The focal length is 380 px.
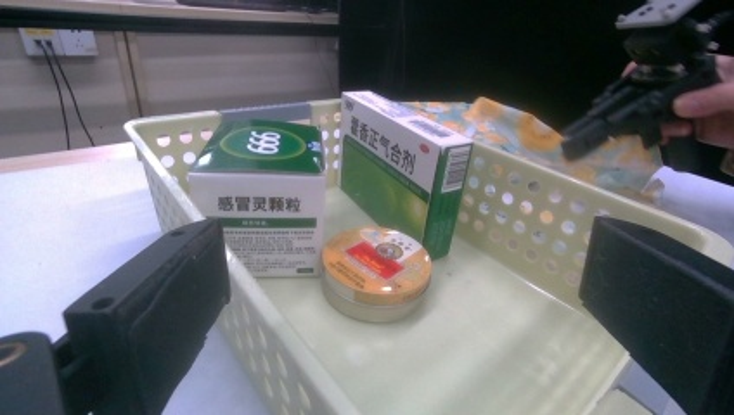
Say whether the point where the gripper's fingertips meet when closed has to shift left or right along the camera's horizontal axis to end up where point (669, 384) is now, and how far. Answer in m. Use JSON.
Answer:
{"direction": "right", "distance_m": 0.047}

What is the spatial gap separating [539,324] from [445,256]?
3.12 inches

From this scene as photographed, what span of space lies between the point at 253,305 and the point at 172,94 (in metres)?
1.535

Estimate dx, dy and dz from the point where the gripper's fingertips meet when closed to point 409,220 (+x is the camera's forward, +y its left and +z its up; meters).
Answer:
(0.163, -0.021, -0.002)

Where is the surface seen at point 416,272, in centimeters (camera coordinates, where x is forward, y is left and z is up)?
(23.2, -3.0, -4.0)

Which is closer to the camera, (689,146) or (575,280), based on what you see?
(575,280)

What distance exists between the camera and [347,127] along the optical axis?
0.336 metres

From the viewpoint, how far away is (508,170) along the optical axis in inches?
10.40

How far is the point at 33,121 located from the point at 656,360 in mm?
1581

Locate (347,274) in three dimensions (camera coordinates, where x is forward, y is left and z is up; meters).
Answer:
(0.224, 0.012, -0.039)

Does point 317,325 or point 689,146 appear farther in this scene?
point 689,146

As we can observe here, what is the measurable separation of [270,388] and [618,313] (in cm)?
12.9

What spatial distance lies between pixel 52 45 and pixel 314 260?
136.3 centimetres

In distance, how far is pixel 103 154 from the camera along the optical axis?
43.9 centimetres

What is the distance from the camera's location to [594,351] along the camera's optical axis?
8.72 inches

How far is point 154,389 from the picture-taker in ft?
0.198

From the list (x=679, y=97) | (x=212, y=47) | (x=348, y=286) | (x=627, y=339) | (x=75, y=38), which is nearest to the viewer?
(x=627, y=339)

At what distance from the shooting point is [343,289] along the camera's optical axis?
0.719 feet

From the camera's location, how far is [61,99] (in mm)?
1187

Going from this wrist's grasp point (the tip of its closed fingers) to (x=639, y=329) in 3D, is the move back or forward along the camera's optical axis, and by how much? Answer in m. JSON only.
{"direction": "back", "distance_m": 0.037}

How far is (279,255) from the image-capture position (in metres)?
0.242

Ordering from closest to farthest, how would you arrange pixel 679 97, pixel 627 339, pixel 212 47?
pixel 627 339, pixel 679 97, pixel 212 47

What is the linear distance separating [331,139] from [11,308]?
0.828 ft

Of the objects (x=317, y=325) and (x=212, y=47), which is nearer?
(x=317, y=325)

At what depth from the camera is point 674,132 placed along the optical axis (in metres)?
0.334

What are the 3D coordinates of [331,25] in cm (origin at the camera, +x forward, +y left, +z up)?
(135.6, 13.0, 66.3)

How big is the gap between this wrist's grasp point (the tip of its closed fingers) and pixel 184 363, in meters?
0.065
